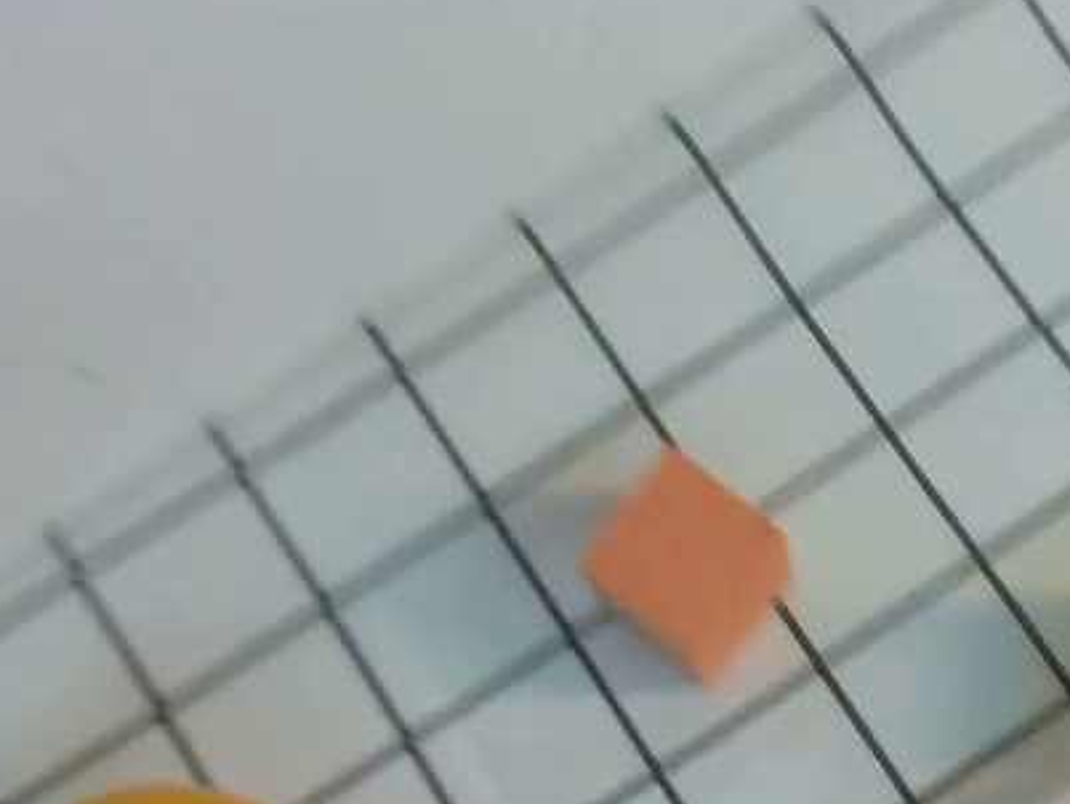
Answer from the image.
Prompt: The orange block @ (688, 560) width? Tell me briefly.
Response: Approximately 4.5 cm.

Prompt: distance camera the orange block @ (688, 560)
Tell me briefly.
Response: Depth: 39.8 cm.

